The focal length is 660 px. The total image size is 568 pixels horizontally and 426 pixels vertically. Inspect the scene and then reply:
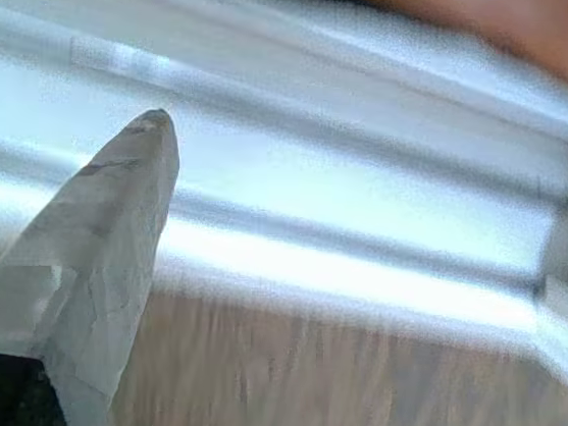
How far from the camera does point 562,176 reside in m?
0.270

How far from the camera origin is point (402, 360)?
0.355 metres

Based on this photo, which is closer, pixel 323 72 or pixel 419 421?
pixel 323 72

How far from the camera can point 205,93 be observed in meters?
0.232

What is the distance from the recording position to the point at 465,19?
6.38 inches

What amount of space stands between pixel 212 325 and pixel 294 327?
40 mm

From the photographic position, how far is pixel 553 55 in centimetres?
16.2

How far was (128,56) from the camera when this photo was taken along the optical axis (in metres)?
0.224

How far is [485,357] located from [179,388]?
0.170 meters

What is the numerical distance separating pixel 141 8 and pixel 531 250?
7.31 inches

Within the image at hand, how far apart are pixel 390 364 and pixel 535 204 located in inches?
5.04

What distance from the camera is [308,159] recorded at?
247 mm

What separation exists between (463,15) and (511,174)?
0.120m

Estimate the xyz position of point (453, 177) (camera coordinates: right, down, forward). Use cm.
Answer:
(6.9, -1.4, 26.1)

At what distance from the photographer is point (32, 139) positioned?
22.7 centimetres

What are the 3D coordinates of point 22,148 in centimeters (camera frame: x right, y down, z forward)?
(-8.5, -2.2, 22.7)

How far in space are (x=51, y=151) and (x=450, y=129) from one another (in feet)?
0.476

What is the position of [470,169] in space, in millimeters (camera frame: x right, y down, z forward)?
(76, -18, 262)

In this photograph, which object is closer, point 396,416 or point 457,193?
point 457,193

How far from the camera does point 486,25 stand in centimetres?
16.2

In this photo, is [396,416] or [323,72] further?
[396,416]
